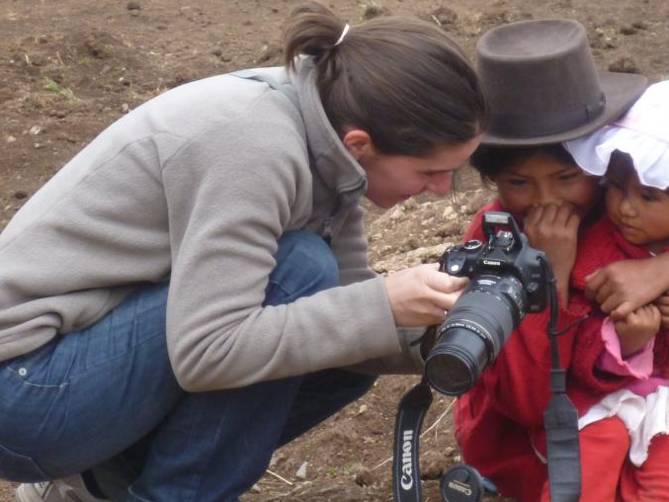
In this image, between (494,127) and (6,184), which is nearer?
(494,127)

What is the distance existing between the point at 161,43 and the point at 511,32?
4.92 m

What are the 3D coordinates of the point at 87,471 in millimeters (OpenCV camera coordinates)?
(-506, 451, 2928)

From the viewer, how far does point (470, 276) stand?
252 centimetres

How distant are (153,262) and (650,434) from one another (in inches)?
40.5

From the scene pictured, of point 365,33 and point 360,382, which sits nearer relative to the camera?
point 365,33

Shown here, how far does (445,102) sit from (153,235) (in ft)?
1.91

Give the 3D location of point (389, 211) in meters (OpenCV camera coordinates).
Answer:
(0.22, -0.15, 5.49)

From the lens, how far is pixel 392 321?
2.51 m

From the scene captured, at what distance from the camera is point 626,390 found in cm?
281

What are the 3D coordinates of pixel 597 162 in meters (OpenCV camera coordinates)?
(0.50, -0.17, 2.67)

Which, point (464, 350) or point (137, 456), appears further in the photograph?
point (137, 456)

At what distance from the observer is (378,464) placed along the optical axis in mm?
3576

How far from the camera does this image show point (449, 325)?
7.64 ft

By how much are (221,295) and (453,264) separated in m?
0.42

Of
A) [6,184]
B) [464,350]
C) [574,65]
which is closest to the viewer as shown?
[464,350]

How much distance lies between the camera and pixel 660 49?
732 cm

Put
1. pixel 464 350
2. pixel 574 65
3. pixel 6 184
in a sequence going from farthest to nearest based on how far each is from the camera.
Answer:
pixel 6 184 > pixel 574 65 > pixel 464 350

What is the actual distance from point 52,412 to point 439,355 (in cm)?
78

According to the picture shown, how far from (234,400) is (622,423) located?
77cm

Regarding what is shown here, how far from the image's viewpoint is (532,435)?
2973 mm

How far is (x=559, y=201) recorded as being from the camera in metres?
2.78

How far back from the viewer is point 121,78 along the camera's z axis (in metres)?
7.03
